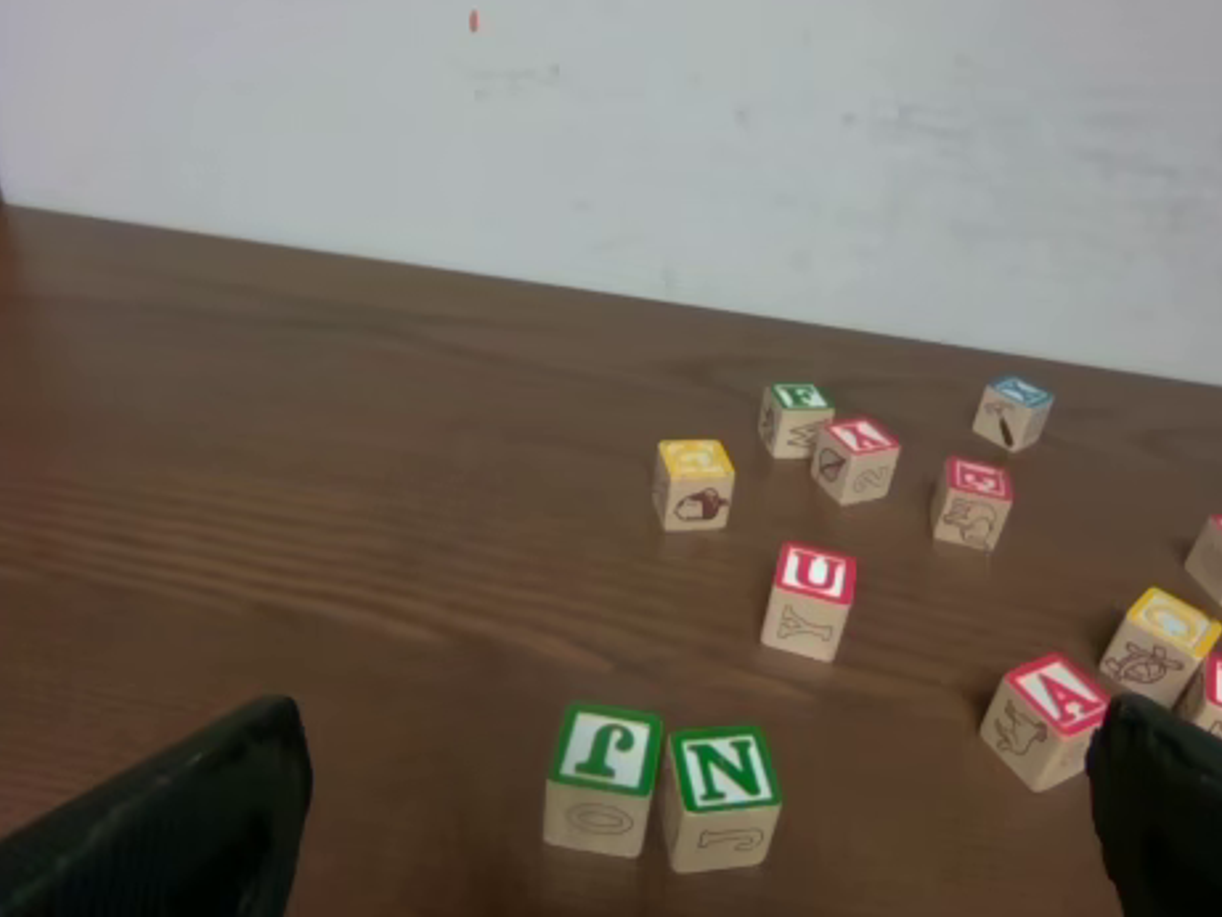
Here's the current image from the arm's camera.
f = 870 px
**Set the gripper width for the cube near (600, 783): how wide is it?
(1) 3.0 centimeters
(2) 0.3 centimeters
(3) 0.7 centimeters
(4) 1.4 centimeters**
(1) 3.0 centimeters

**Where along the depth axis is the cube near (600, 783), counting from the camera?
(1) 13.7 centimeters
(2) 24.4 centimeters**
(2) 24.4 centimeters

